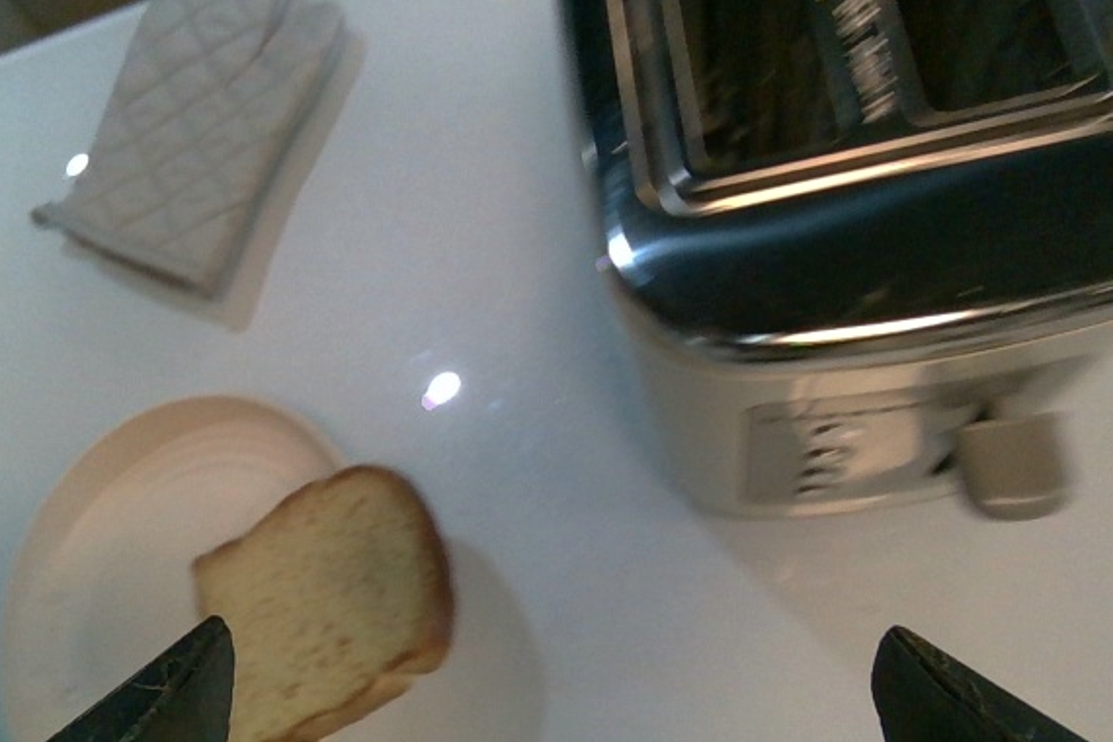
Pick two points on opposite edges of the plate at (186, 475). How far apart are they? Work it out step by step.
Physical size ≈ 19.9 cm
Edges: (2, 690), (263, 405)
Size in the image = √((263 - 2)² + (690 - 405)²) = 386 px
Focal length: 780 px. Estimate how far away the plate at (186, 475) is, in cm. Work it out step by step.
Depth = focal length · physical size / size in the image = 780 · 19.9 / 386 = 40.2 cm
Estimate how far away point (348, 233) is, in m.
0.48
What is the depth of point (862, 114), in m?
0.19
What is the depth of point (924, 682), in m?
0.09
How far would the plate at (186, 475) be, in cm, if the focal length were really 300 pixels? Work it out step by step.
Depth = focal length · physical size / size in the image = 300 · 19.9 / 386 = 15.5 cm
